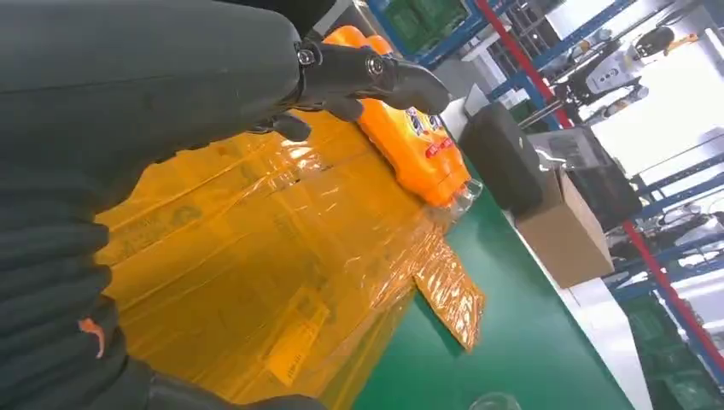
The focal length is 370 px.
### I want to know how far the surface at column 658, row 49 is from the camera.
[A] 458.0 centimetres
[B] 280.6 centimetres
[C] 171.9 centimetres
[B]

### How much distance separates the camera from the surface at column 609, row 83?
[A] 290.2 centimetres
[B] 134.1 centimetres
[A]

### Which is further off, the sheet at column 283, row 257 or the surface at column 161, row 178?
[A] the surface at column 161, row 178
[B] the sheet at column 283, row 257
[B]

